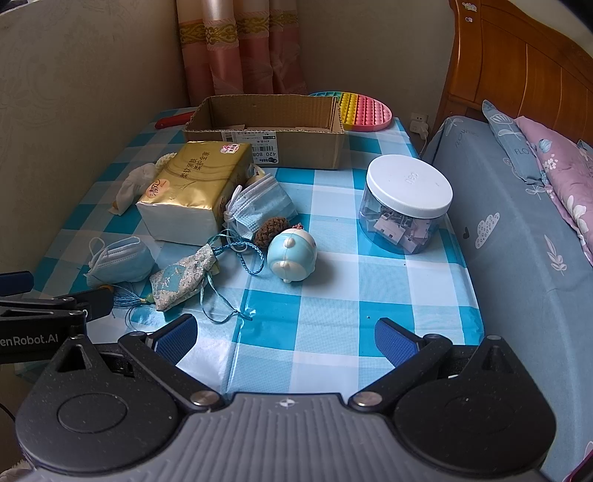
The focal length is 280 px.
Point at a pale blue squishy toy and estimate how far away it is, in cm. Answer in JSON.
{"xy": [293, 250], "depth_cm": 24.0}
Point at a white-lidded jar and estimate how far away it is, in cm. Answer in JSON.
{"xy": [406, 198], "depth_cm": 24.6}
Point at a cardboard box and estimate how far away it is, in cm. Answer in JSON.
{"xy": [289, 131], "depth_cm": 33.9}
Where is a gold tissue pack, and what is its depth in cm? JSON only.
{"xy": [182, 206], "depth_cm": 25.5}
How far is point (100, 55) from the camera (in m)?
0.309
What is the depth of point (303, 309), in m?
0.252
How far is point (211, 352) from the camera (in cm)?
22.5
